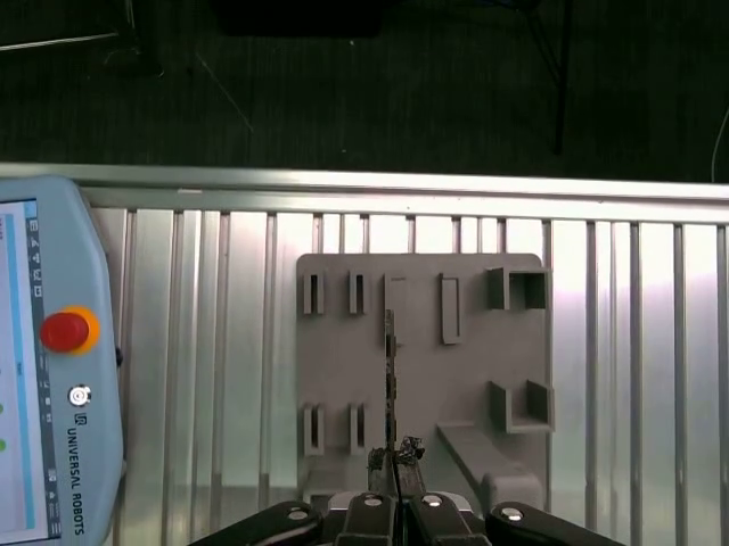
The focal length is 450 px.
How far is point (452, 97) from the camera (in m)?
1.20
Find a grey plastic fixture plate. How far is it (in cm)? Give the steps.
Location: (474, 393)
Opposite edges: (297, 383), (547, 381)
Apparent span = √((547 − 297)² + (383 − 381)²) = 250 px
Physical span ≈ 20.9 cm
Distance from the camera = focal length × physical span / apparent span = 450 × 20.9 / 250 = 37.6 cm
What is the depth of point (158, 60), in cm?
118.1
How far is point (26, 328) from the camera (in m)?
0.34
